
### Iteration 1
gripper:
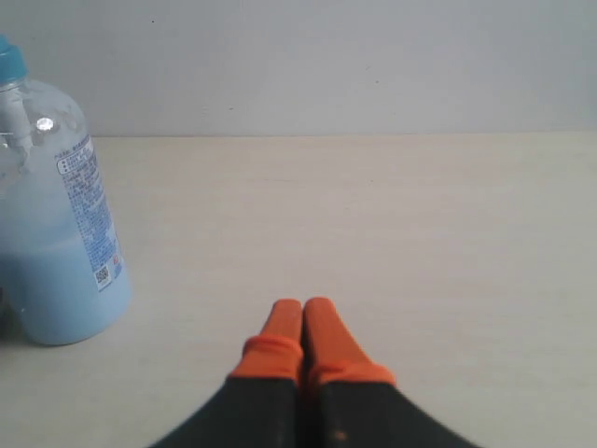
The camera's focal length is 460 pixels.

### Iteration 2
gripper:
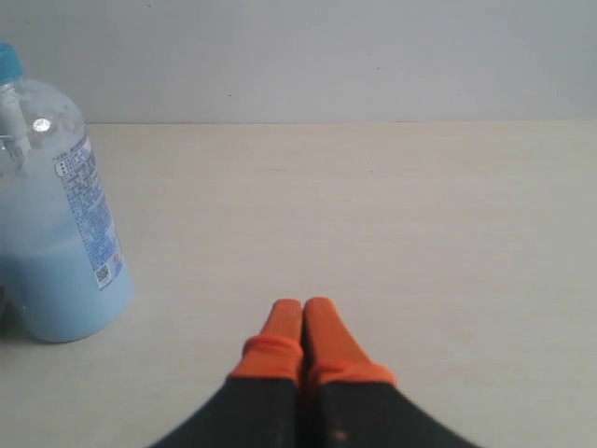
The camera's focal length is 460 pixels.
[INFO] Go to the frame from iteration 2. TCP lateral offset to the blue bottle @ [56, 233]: left by 6.3 inches
